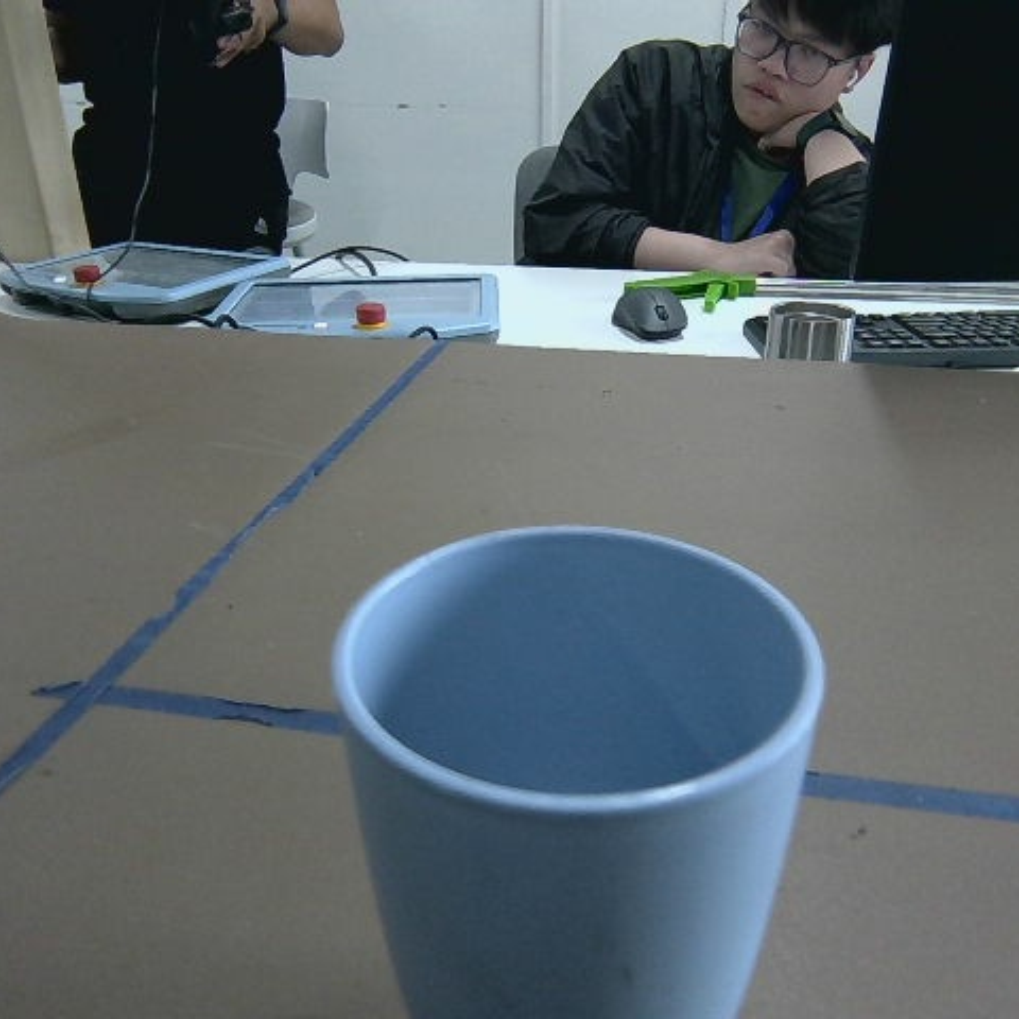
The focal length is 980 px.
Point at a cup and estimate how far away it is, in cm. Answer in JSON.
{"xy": [580, 705], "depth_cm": 20.6}
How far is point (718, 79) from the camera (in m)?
1.36
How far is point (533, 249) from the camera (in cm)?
140.6
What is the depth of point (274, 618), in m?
0.37
